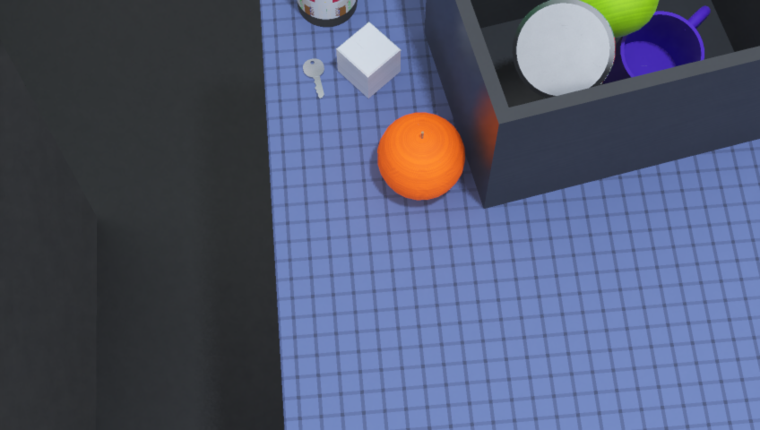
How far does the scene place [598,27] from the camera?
1.012m

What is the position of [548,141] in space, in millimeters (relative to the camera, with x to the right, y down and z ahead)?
(144, -62, 1048)

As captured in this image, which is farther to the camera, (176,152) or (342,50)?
(176,152)

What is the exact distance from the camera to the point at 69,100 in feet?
6.633

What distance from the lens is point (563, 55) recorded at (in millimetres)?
1022

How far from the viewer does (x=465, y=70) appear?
3.506 feet

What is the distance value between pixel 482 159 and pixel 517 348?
0.562 feet

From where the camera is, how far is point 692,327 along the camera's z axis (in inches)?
43.25

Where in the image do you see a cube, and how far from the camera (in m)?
[368, 59], 1.161 m

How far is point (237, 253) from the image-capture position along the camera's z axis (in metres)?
1.912

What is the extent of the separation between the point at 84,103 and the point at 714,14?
3.748 feet

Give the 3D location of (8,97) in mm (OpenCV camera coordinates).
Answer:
(-445, -141, 1469)

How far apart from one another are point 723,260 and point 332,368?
372 mm

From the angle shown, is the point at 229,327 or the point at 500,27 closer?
the point at 500,27

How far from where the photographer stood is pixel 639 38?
1.166 meters

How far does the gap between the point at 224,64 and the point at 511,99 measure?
0.953 meters

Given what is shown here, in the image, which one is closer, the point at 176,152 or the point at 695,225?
the point at 695,225

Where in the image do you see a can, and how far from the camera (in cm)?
(563, 47), 102.1 cm

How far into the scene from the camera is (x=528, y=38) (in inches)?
40.39
